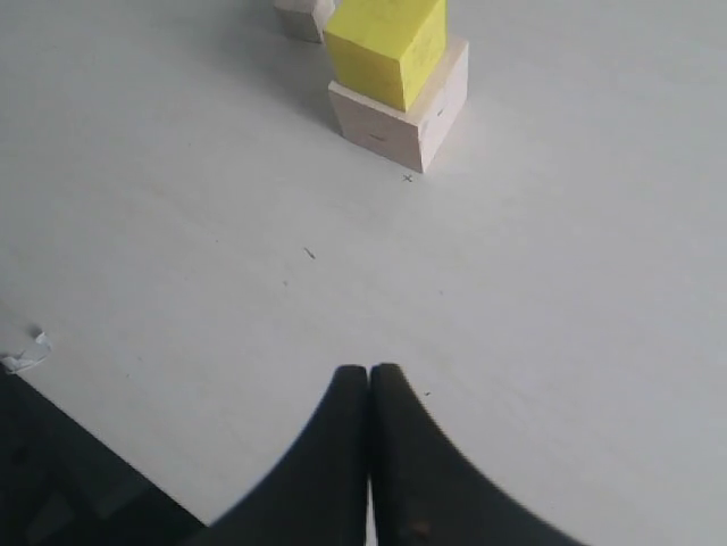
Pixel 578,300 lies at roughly 16.9 inches from the camera.
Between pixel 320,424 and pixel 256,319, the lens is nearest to pixel 320,424.
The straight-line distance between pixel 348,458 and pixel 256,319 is 15.8 inches.
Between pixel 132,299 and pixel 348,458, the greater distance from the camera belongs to pixel 132,299.
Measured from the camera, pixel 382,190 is 19.1 inches away.
